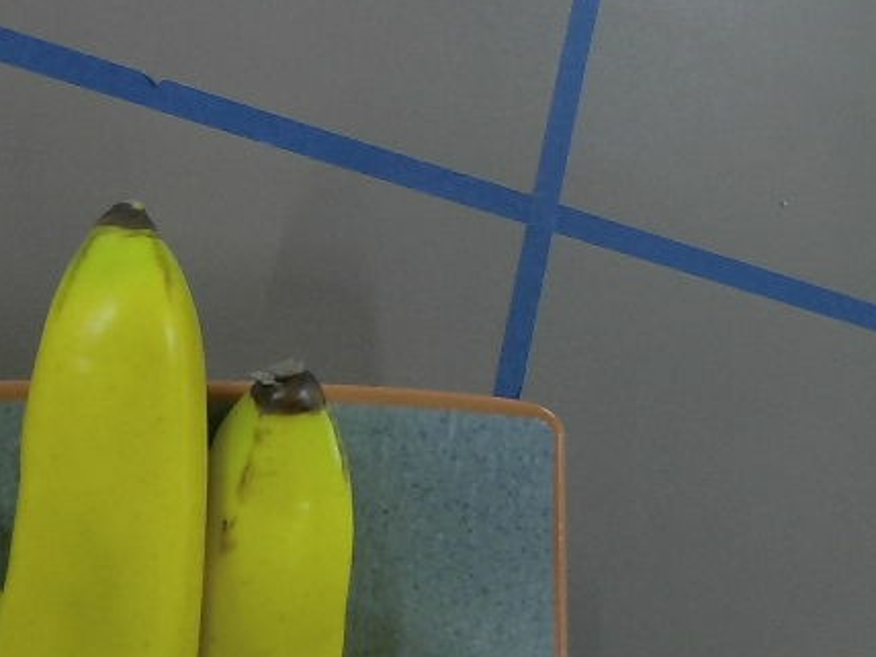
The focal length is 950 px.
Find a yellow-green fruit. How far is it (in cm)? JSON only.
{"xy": [277, 488], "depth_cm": 20.7}
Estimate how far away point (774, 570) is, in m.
0.336
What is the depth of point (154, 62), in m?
0.287
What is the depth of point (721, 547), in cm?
33.0
